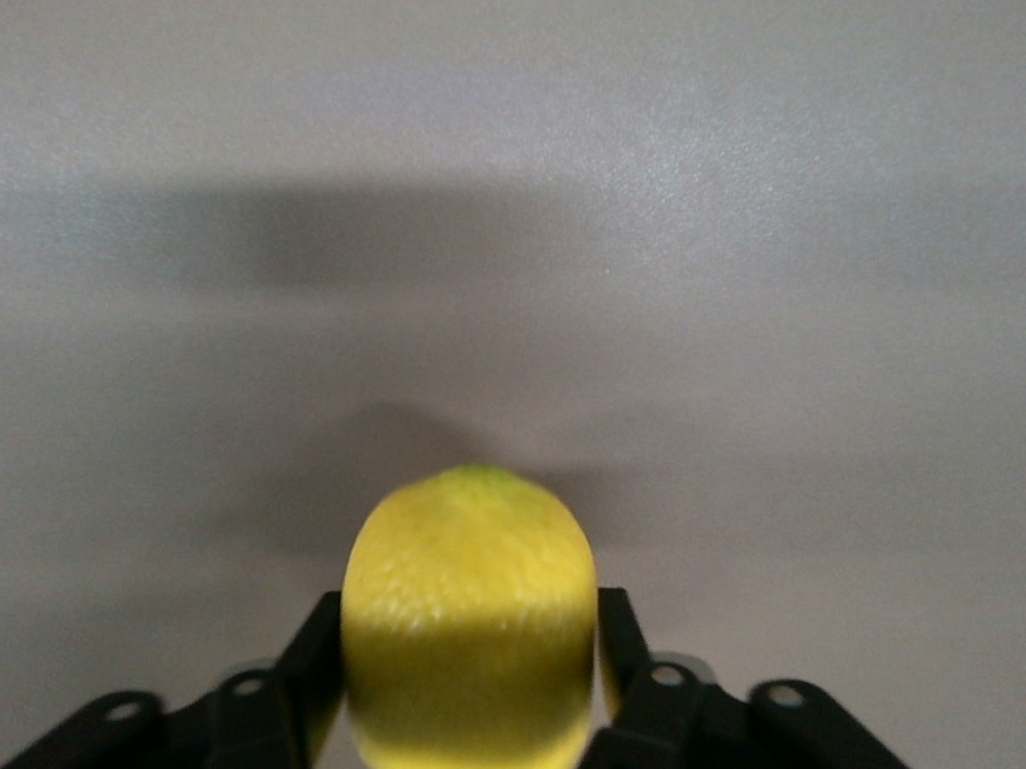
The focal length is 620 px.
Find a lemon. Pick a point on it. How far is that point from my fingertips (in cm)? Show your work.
Where the fingertips would meet: pixel (476, 612), depth ≈ 16.4 cm
Lemon: pixel (472, 593), depth ≈ 12.5 cm
Forward = object depth − fingertip depth = 12.5 − 16.4 = -3.9 cm
Right of the fingertips ≈ 0.2 cm
Down from the fingertips ≈ -1.8 cm
Distance = √(forward² + right² + down²) = √((-3.9)² + 0.2² + (-1.8)²) = 4.3 cm
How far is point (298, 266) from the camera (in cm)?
18.1
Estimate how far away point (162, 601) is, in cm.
21.0
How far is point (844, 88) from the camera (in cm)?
17.0
